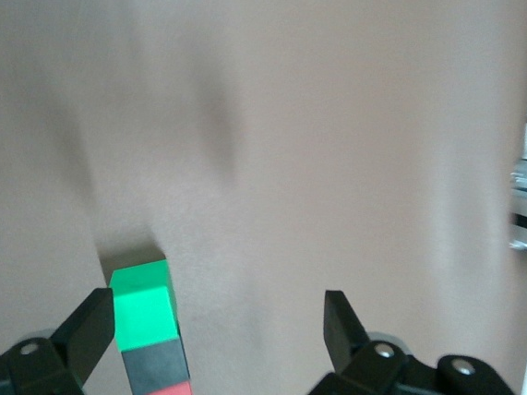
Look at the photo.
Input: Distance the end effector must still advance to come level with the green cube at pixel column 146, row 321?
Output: about 31 millimeters
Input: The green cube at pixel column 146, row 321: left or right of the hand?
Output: left
